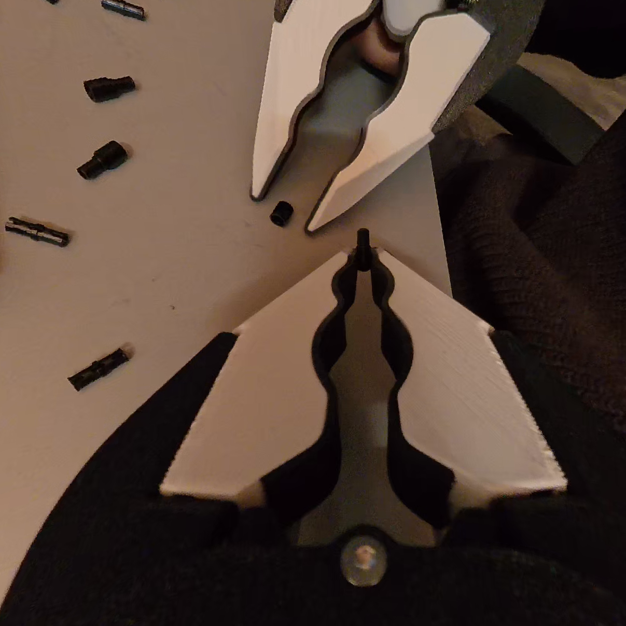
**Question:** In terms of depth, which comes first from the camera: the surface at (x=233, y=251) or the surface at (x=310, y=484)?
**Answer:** The surface at (x=310, y=484).

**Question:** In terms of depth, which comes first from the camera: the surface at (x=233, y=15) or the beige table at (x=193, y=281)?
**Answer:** The beige table at (x=193, y=281).

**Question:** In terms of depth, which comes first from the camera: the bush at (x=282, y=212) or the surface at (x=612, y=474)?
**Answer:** The surface at (x=612, y=474).

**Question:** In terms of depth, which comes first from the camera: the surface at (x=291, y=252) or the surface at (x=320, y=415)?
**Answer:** The surface at (x=320, y=415).

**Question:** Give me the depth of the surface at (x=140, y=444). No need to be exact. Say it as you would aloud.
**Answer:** Eight centimetres.

